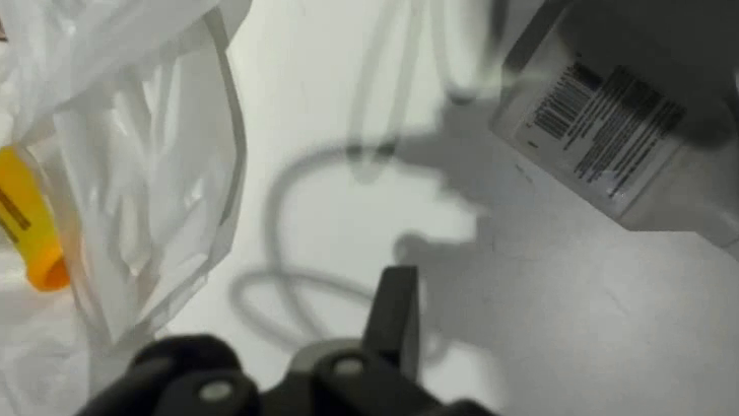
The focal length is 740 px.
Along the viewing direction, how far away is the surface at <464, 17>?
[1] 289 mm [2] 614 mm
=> [1] 289 mm
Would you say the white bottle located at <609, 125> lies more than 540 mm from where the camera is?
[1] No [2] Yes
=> [1] No
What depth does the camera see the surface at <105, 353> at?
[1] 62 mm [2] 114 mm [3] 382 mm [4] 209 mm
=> [3] 382 mm
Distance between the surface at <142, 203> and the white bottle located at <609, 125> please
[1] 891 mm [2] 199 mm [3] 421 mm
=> [2] 199 mm
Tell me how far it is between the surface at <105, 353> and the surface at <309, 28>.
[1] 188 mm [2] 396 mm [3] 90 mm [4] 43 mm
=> [1] 188 mm
